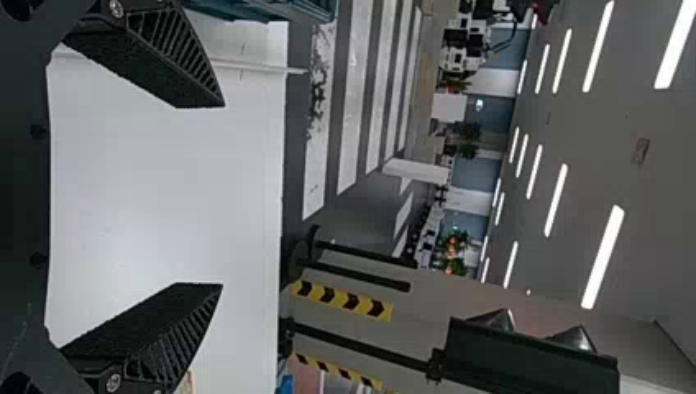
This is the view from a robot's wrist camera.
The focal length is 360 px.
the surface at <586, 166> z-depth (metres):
4.8
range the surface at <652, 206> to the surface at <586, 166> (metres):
1.9
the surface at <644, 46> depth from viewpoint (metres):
3.8
